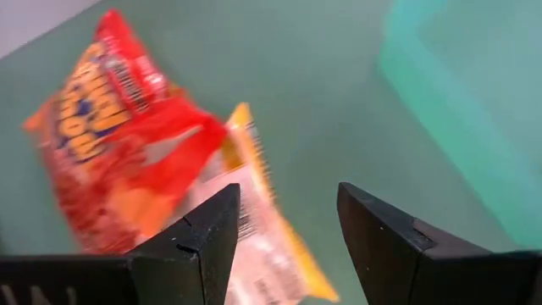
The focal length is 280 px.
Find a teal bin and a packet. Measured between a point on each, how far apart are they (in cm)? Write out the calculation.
Teal bin: at (461, 50), depth ≈ 19.3 cm
Packet: at (127, 138), depth ≈ 15.6 cm
Offset in the image plane ≈ 22.6 cm
Depth offset = 19.3 − 15.6 = 3.7 cm
Distance = √(offset in the image plane² + depth offset²) = √(22.6² + 3.7²) = 22.9 cm
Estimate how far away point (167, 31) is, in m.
0.224
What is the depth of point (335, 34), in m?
0.208
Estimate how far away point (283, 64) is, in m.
0.210
